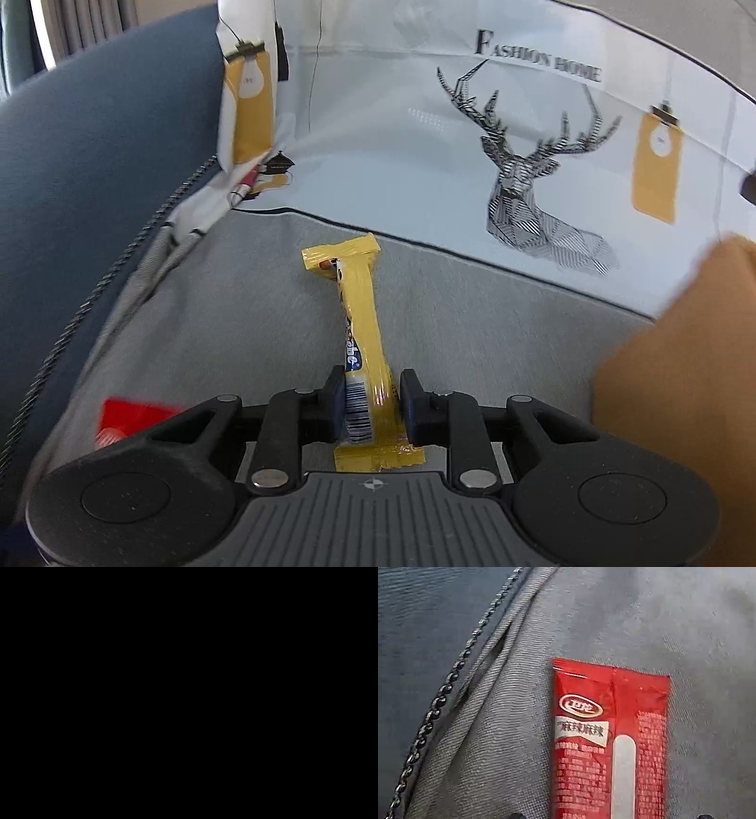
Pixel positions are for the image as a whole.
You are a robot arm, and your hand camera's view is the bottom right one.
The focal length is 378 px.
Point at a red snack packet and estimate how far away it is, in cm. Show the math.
Position in the image: (608, 777)
Edges: (550, 793), (664, 804)
Size in the image = √((664 − 550)² + (804 − 793)²) = 115 px
Actual size ≈ 5.5 cm
Distance = focal length × actual size ÷ size in the image = 378 × 5.5 ÷ 115 = 18.1 cm
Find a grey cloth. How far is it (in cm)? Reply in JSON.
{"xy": [700, 620], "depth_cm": 23.6}
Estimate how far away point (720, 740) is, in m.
0.208
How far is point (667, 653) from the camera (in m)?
0.219
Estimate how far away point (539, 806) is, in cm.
16.6
